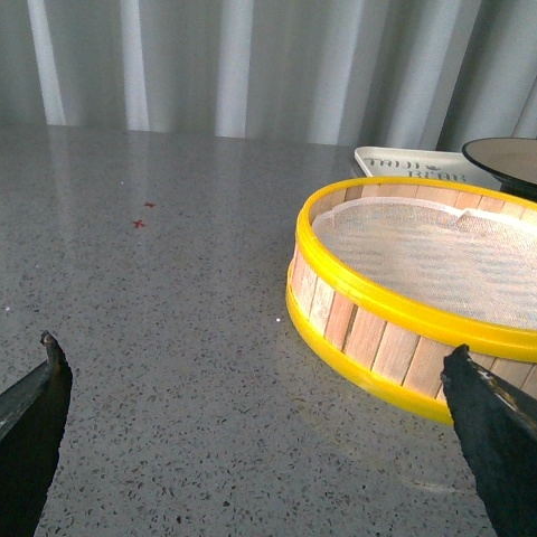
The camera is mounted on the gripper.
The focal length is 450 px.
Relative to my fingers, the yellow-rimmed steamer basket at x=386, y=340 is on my right.
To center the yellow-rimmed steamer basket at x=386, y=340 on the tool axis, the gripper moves 8.5cm to the right and 8.1cm down.
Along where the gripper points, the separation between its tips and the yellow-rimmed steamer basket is 11.3cm.
